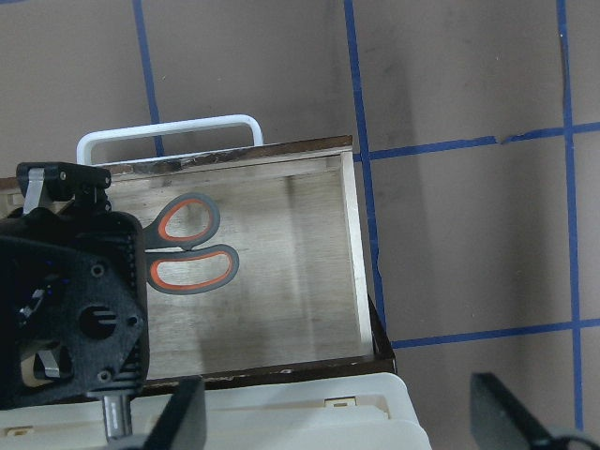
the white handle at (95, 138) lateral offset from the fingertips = 20.1 cm left
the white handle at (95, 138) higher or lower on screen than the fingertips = higher
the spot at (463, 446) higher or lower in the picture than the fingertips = lower
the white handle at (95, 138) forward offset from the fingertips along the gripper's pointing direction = 24.6 cm
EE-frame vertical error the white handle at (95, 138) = 11.5 cm up
